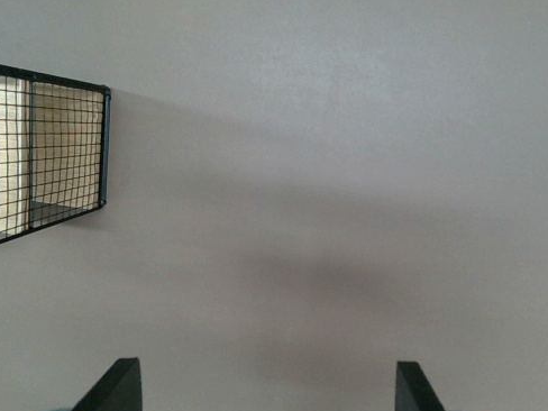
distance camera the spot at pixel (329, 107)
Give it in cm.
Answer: 53.6 centimetres.
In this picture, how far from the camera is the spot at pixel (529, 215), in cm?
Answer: 52.7 centimetres.
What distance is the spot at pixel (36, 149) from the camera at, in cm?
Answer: 45.1 centimetres.
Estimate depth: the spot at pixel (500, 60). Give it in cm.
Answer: 50.0 centimetres.
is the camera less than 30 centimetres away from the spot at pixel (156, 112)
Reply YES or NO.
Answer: NO.
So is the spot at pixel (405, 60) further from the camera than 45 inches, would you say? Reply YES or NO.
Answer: NO.
